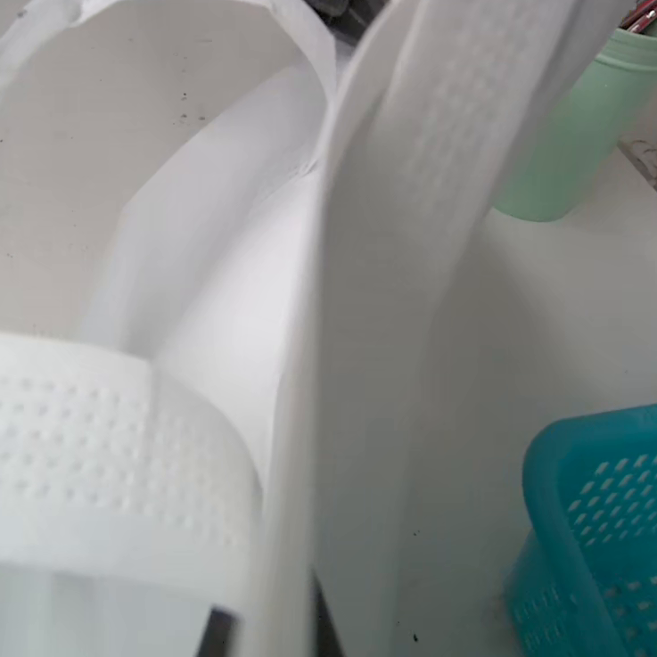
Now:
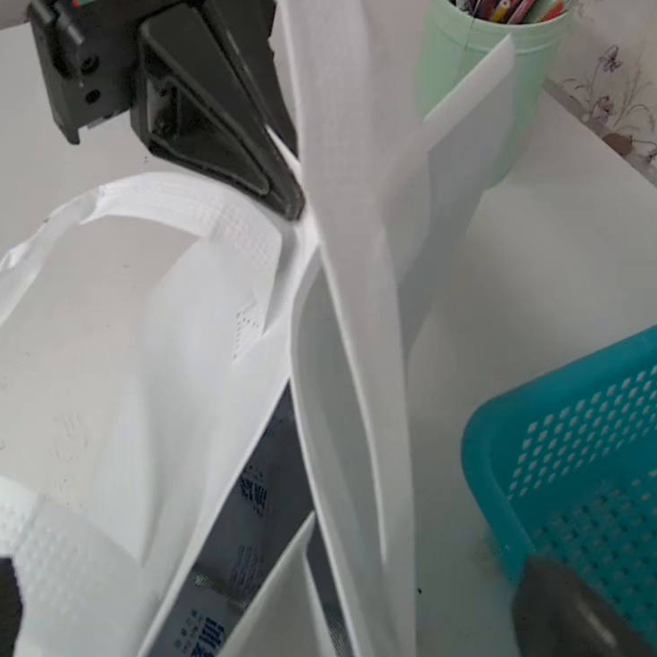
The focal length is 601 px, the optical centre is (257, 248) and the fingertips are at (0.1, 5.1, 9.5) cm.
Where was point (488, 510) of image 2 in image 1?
[545, 545]
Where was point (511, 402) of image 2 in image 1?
[588, 428]
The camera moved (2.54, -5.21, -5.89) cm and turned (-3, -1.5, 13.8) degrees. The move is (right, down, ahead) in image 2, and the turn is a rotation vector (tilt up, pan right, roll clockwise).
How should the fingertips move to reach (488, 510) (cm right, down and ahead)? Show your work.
Same point in image 1: (545, 545)
Lens distortion: small
With the camera's turn undone = (545, 545) rotated by (3, 1.5, -13.8) degrees = (617, 433)
Disparity in x = 617 - 488 = 129 px
Pixels from centre = 617 - 257 = 360 px
Depth = (focal length * move right - pixels from centre * move ahead) / disparity = (601 * 2.54 - 360 * (-5.89)) / 129 = (1526.54 - (-2120.4)) / 129 = 3646.94 / 129 = 28.3 cm
Right of the camera ~ 10.9 cm
Down from the camera ~ 11.5 cm
Offset = (right, down, depth) - fingertips = (10.9, 11.5, 28.3) - (0.1, 5.1, 9.5) = (10.8, 6.4, 18.8) cm
Would closing now pinch that exact spot? no
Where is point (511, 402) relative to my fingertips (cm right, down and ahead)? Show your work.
Same point in image 1: (588, 428)
Lens distortion: small
With the camera's turn undone = (588, 428) rotated by (3, 1.5, -13.8) degrees = (635, 311)
Disparity in x = 635 - 511 = 124 px
Pixels from centre = 635 - 257 = 378 px
Depth = (focal length * move right - pixels from centre * move ahead) / disparity = (601 * 2.54 - 378 * (-5.89)) / 124 = (1526.54 - (-2226.42)) / 124 = 3752.96 / 124 = 30.3 cm
Right of the camera ~ 12.8 cm
Down from the camera ~ 7.2 cm
Offset = (right, down, depth) - fingertips = (12.8, 7.2, 30.3) - (0.1, 5.1, 9.5) = (12.7, 2.1, 20.8) cm
Would closing now pinch that exact spot? no
